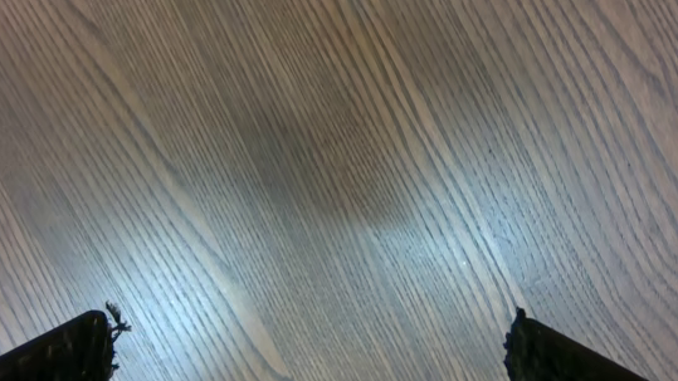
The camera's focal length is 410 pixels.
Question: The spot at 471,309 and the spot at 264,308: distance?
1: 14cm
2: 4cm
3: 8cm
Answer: 1: 14cm

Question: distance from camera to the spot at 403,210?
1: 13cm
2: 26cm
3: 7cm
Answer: 2: 26cm

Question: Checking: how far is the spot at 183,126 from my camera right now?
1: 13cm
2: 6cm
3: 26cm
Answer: 3: 26cm

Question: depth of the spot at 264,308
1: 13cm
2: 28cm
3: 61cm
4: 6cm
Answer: 2: 28cm

